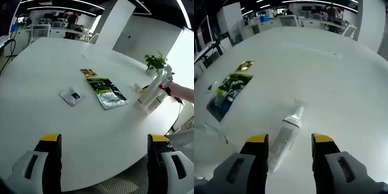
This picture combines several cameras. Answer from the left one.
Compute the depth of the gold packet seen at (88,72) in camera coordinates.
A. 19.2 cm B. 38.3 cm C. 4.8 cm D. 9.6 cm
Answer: B
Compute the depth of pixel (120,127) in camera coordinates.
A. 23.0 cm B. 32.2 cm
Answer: A
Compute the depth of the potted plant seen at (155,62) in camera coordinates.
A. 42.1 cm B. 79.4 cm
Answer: B
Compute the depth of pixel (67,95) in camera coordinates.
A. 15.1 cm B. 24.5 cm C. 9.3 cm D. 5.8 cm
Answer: B
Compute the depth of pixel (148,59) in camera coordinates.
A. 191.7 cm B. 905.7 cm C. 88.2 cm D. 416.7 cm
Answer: C
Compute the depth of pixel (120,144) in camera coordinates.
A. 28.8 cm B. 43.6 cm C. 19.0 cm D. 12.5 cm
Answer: C
